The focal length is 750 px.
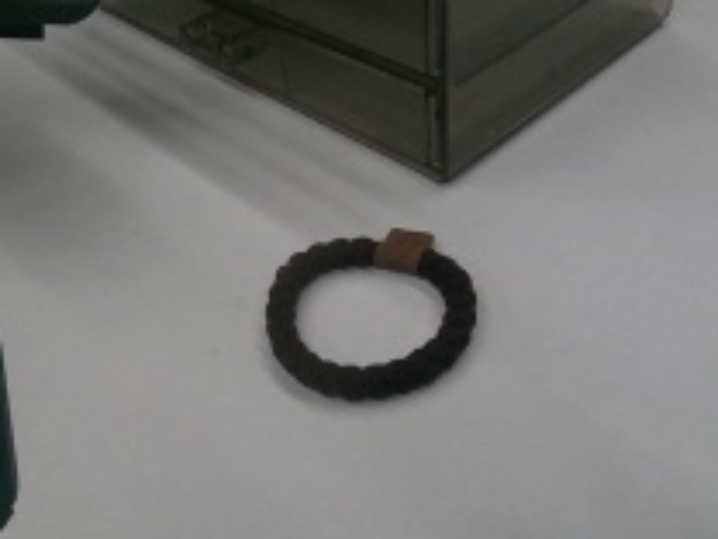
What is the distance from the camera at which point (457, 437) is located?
0.185 metres

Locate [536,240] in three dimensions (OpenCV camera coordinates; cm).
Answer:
(5.3, -0.9, 23.2)

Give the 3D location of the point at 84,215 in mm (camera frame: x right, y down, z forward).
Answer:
(-97, -19, 260)

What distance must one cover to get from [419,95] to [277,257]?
6.7 centimetres

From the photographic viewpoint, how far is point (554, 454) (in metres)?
0.179

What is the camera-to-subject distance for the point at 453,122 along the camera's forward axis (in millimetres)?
239

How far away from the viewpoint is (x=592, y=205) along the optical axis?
24.0 centimetres

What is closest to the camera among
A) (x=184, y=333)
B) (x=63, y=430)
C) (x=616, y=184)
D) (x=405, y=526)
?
(x=405, y=526)

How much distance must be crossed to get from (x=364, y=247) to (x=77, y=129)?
14.7cm

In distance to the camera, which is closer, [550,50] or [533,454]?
[533,454]

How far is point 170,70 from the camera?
0.326 m

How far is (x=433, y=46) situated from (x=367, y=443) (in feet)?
0.376

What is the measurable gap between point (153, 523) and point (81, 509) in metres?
0.020

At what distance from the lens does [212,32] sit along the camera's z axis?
0.303m

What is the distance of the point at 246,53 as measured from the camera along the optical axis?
29.3cm

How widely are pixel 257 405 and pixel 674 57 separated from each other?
212 mm

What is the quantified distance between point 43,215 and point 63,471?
11.1 centimetres

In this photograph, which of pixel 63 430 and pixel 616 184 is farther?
pixel 616 184

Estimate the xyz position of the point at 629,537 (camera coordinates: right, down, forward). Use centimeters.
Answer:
(5.8, 5.8, 16.3)

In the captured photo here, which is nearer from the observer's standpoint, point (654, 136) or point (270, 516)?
point (270, 516)

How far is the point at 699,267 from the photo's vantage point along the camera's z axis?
21.8 cm

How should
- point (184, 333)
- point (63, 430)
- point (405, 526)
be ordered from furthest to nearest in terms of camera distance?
1. point (184, 333)
2. point (63, 430)
3. point (405, 526)

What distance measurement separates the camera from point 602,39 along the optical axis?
0.282 metres
